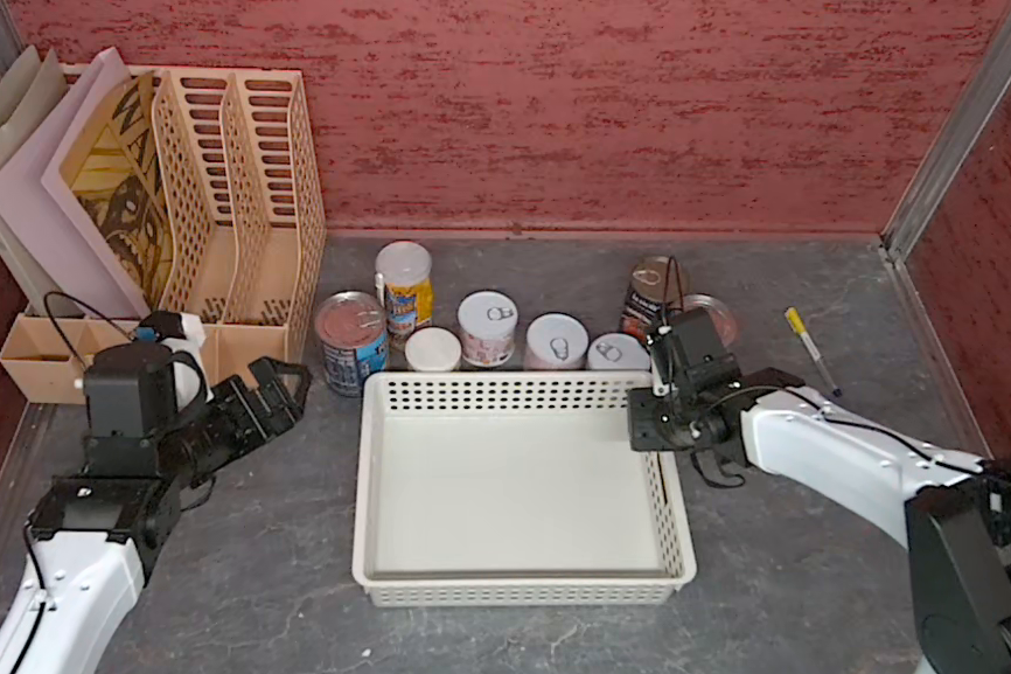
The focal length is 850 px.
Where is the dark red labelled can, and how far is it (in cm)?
(654, 280), 104.8 cm
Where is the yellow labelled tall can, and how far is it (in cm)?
(402, 266), 101.1 cm
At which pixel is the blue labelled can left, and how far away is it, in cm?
(349, 327), 99.0 cm
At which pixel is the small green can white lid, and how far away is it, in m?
(612, 352), 1.030 m
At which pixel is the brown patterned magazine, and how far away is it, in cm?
(112, 173), 99.0 cm
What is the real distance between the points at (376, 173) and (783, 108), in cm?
54.9
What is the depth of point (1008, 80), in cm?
103.1
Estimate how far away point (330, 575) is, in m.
0.910
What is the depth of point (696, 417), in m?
0.712
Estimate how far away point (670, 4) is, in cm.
98.3
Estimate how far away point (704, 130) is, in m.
1.127
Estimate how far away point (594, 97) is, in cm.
108.8
